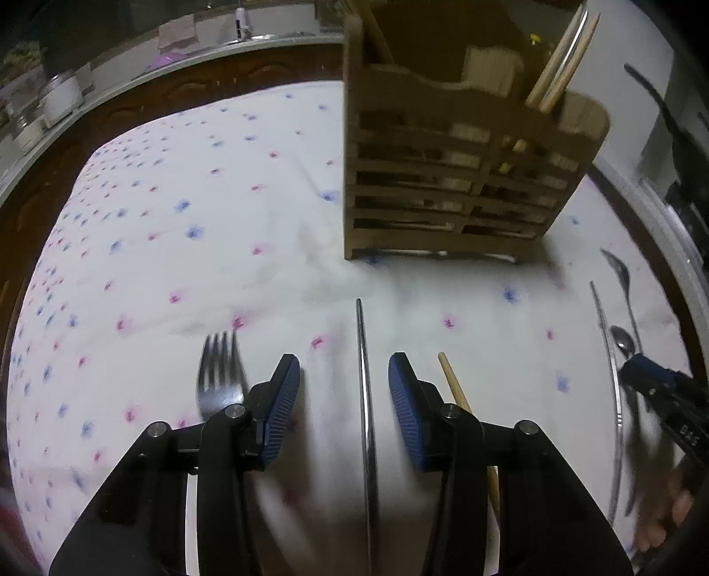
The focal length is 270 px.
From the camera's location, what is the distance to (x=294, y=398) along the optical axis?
0.12 m

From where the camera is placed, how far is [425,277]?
0.17 m

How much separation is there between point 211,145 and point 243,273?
0.653 feet

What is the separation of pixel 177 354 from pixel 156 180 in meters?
0.20

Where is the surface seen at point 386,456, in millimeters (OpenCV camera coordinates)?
(21, 78, 111)

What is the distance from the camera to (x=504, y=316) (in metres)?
0.15

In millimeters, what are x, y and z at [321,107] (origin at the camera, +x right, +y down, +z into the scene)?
(-26, -243, 303)

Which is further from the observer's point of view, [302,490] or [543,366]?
[543,366]

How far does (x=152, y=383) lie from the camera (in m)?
0.12

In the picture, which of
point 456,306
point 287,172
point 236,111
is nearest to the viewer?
point 456,306

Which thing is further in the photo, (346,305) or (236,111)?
(236,111)

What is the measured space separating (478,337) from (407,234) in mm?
74

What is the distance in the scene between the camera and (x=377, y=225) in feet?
0.49

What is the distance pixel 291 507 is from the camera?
9.5 centimetres

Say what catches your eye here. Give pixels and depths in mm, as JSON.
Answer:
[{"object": "metal chopstick", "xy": [364, 377], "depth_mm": 132}, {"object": "wooden chopstick", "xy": [457, 392], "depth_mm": 128}, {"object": "fork", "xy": [220, 377], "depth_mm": 126}, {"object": "wooden utensil caddy", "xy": [465, 169], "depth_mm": 115}]

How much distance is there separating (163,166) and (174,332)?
0.710ft

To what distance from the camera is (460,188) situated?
12.6cm

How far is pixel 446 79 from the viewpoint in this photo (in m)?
0.12
